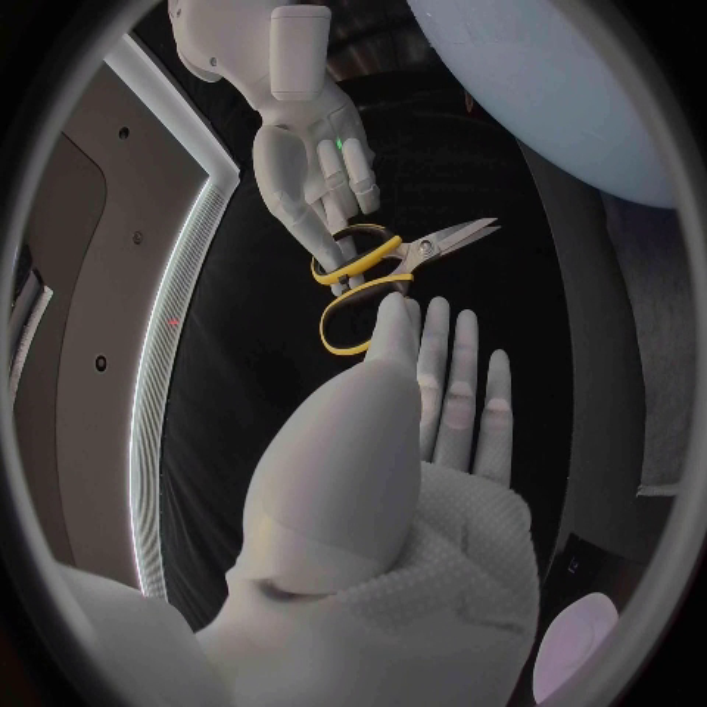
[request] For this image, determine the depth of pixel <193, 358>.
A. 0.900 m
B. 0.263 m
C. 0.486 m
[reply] A
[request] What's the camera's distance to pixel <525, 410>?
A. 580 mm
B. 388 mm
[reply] B
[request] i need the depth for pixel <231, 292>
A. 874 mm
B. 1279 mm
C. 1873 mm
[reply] A
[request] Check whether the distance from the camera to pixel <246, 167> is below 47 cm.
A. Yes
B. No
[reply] B
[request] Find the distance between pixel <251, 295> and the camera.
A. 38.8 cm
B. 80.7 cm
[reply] B
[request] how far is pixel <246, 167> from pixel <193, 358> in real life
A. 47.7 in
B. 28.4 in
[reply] A
